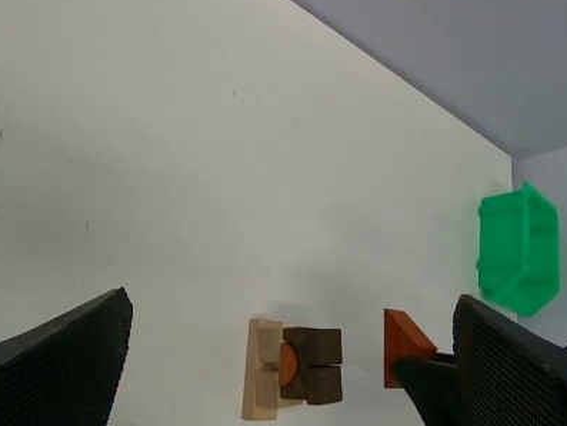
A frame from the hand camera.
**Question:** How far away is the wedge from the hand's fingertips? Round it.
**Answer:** 28 centimetres

